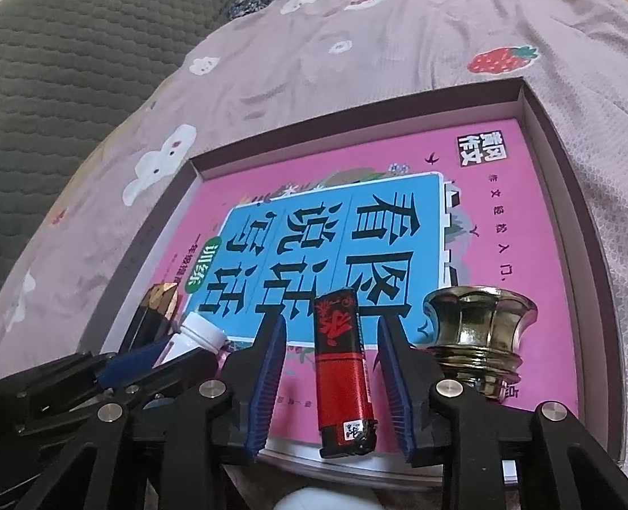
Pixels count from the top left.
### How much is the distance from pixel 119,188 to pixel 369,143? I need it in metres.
Estimated: 0.366 m.

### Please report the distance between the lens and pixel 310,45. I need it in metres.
Roughly 0.465 m from the viewpoint.

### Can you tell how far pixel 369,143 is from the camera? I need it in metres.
Somewhere near 0.251 m.

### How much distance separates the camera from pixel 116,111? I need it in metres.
0.767 m.

